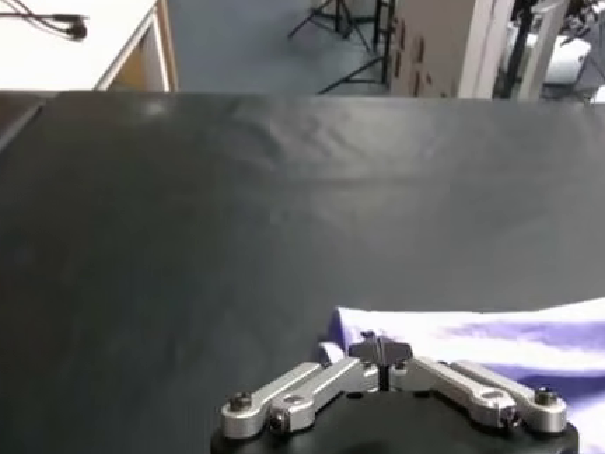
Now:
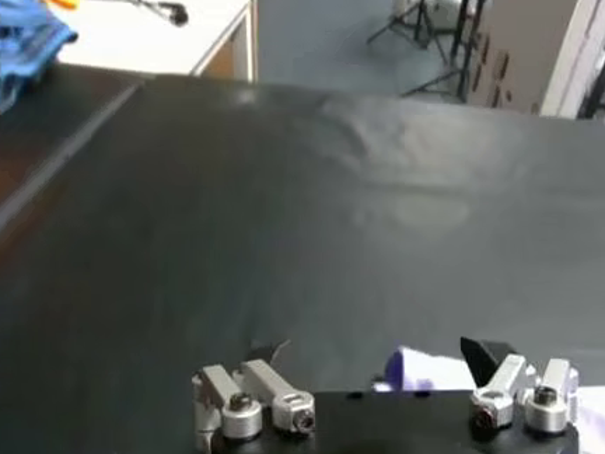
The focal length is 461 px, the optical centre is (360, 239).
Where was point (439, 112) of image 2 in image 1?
[351, 106]
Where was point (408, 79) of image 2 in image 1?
[333, 70]
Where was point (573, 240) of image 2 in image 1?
[485, 214]
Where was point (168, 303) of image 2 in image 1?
[92, 327]
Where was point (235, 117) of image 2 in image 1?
[147, 130]
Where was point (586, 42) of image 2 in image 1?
[492, 23]
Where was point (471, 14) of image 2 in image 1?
[386, 2]
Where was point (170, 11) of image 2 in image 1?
[66, 25]
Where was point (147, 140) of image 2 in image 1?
[54, 164]
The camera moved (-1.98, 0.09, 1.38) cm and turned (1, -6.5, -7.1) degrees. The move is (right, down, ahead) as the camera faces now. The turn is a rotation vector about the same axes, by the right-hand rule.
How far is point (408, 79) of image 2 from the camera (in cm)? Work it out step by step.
In image 1: (333, 70)
Lens distortion: small
With the camera's turn undone = (333, 70) rotated by (-1, 6.5, 7.1) degrees = (406, 80)
Shift in x = 406 − 408 = -2 px, too small to triangulate
Estimated depth ≈ 283.0 cm
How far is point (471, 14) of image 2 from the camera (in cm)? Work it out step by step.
In image 1: (386, 2)
Lens distortion: small
With the camera's turn undone = (386, 2) rotated by (-1, 6.5, 7.1) degrees = (467, 17)
Shift in x = 467 − 471 = -4 px, too small to triangulate
Estimated depth ≈ 315.6 cm
